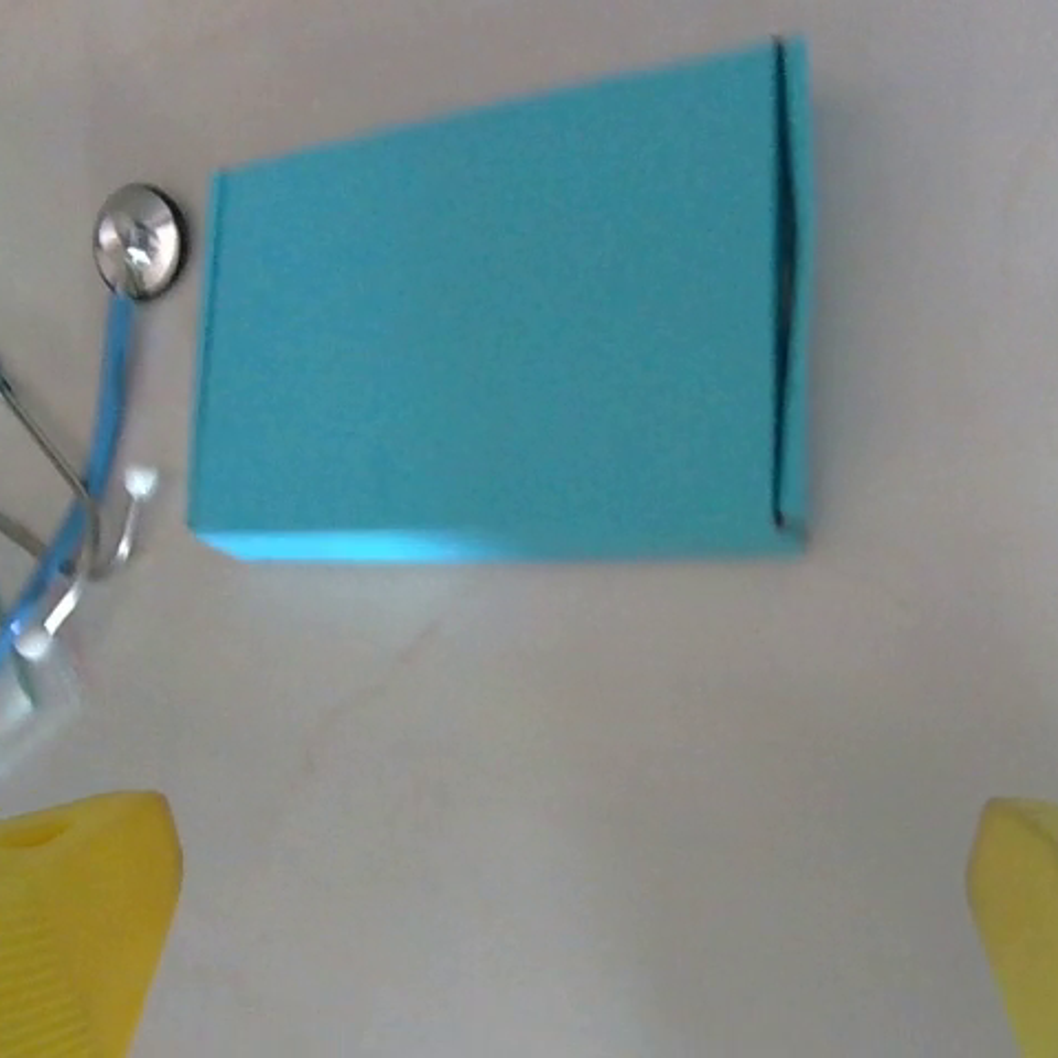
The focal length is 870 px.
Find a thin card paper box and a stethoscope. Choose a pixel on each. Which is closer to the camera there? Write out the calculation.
Thin card paper box: pixel (505, 331), depth ≈ 24.6 cm
Stethoscope: pixel (142, 241), depth ≈ 34.2 cm
Comparison: 24.6 < 34.2
Closer: thin card paper box
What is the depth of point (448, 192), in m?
0.26
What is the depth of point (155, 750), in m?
0.32
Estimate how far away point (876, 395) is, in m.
0.23
